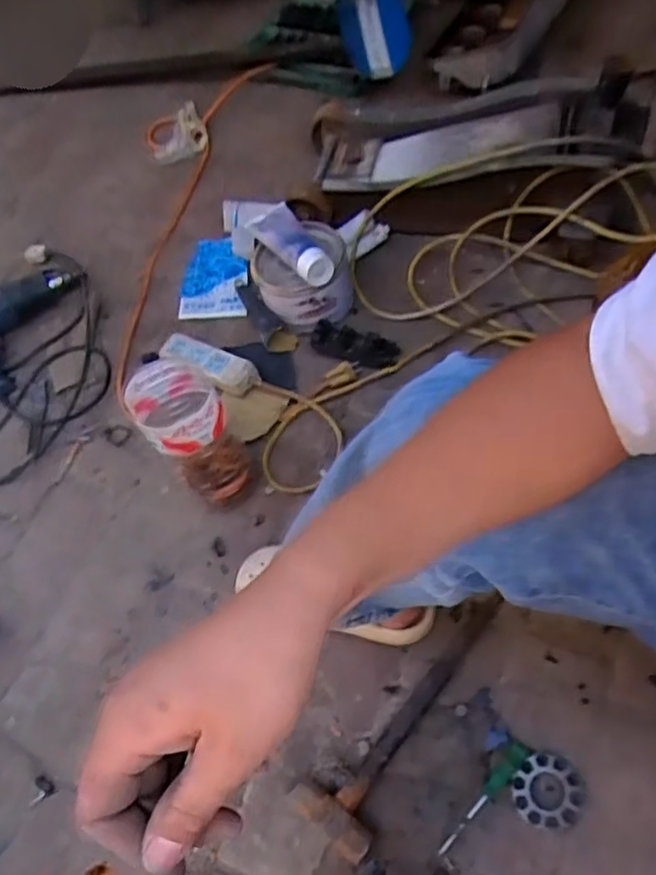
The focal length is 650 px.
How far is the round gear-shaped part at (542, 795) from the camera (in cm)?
73.0
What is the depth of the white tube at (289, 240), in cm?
98.7
